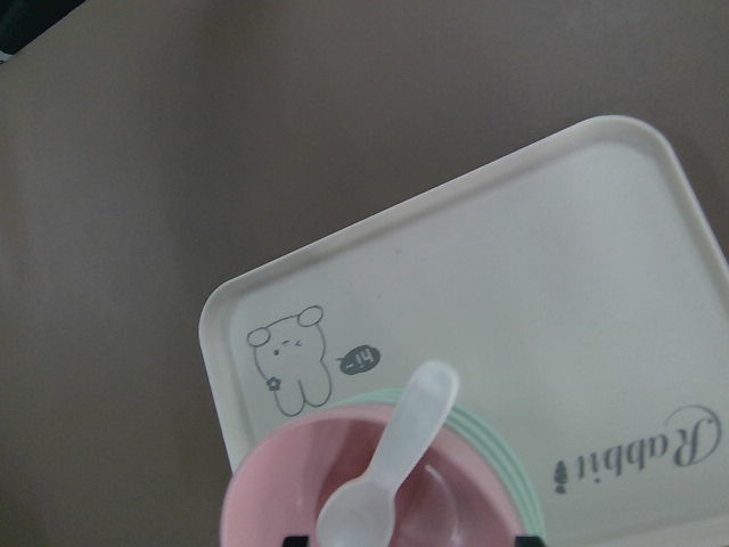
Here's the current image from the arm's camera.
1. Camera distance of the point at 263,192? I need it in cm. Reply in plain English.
Around 36.8cm.
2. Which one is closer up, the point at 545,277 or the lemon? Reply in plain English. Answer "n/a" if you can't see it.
n/a
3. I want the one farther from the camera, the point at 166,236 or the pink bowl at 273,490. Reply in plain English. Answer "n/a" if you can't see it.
It would be the point at 166,236.
